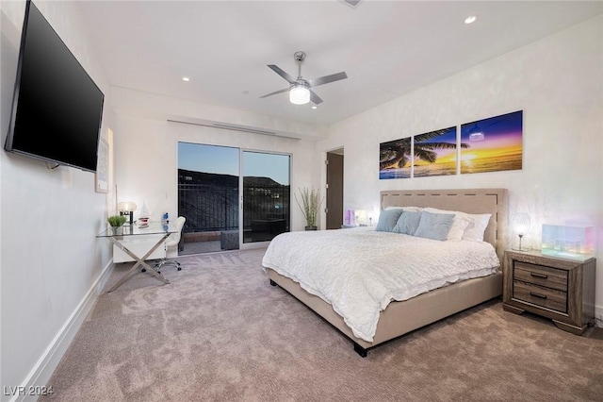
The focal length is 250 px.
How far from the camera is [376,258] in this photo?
2.13 m

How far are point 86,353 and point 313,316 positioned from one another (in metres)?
1.90

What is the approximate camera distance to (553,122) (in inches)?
107

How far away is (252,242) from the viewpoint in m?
6.01

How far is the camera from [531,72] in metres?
2.86

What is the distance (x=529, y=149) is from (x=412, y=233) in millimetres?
1617

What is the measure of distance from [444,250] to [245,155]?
15.1 ft

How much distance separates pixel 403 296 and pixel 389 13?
8.61ft

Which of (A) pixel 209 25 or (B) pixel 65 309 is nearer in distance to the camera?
(B) pixel 65 309

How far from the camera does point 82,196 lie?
264cm

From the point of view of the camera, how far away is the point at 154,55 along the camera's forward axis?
320 centimetres

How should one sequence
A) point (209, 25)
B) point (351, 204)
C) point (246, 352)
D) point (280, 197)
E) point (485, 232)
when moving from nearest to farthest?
1. point (246, 352)
2. point (209, 25)
3. point (485, 232)
4. point (351, 204)
5. point (280, 197)

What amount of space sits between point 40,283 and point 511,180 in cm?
458

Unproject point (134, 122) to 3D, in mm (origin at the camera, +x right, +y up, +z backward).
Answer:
(-3120, 1468, -4664)

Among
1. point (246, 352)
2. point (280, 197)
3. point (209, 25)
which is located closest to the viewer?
point (246, 352)

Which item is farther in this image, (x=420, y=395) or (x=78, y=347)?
(x=78, y=347)

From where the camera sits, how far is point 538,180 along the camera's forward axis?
282 cm

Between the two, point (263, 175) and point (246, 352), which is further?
point (263, 175)

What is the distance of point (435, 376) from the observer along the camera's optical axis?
1.71 m

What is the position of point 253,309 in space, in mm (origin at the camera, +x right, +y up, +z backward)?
(-515, -1178, -2707)

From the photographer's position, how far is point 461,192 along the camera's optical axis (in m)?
3.49

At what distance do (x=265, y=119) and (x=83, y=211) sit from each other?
3.68 metres

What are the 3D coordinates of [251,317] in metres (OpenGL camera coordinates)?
(-0.51, -1.18, -2.54)
